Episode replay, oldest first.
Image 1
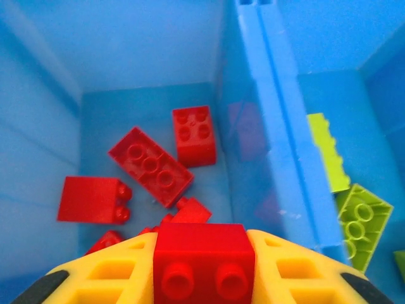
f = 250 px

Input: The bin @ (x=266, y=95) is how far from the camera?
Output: 11.5 cm
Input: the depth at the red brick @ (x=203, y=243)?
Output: 7.2 cm
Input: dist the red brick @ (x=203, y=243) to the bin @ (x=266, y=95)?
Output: 7.5 cm
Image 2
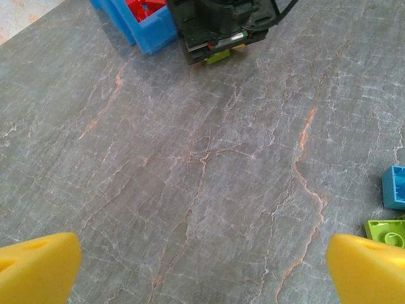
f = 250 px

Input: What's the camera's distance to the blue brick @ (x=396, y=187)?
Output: 20.4 cm
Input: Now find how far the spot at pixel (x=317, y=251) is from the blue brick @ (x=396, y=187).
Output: 8.4 cm
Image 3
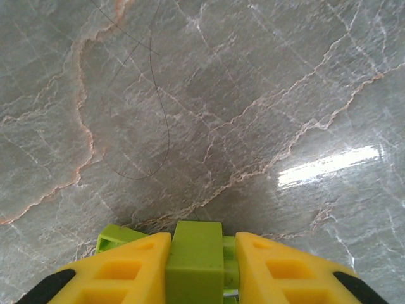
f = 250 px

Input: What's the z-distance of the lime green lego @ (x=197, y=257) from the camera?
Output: 8.5 cm
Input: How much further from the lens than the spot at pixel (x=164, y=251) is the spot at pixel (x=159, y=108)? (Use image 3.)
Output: 2.2 cm
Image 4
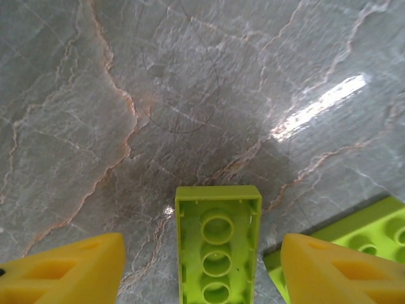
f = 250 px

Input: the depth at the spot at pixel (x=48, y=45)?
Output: 8.6 cm
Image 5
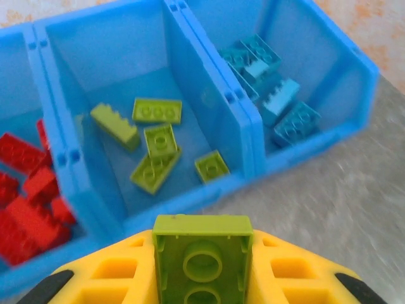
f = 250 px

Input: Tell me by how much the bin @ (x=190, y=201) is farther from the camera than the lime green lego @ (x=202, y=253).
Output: 16.6 cm
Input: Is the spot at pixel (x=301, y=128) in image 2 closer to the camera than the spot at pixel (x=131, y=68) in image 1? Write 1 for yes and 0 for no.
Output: 0
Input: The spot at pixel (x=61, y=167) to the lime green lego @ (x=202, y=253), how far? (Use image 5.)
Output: 16.1 cm
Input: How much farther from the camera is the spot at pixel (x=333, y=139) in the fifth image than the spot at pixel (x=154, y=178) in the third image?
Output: 17.7 cm
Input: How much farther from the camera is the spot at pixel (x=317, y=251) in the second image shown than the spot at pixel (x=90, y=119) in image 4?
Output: 11.7 cm
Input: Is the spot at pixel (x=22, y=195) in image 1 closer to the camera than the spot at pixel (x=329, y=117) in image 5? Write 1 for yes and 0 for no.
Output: 1
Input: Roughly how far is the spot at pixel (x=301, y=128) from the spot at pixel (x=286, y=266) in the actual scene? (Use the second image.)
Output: 13.8 cm
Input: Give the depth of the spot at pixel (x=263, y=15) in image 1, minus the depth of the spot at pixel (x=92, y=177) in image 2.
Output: -15.8 cm
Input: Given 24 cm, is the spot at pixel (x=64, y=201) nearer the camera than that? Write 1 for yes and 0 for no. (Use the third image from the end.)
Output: 1
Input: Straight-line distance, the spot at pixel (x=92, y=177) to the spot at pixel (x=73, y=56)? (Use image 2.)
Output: 22.9 cm
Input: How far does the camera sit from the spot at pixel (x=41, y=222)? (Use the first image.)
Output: 15.3 cm
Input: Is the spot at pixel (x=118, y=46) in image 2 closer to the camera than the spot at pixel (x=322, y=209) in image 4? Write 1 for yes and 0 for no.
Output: 0
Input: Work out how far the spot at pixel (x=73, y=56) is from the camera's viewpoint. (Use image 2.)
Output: 40.0 cm
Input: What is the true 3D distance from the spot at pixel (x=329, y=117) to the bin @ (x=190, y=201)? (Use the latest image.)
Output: 21.6 cm
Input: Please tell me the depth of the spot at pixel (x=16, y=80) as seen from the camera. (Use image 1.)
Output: 14.4 cm
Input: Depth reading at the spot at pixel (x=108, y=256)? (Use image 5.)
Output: 7.2 cm
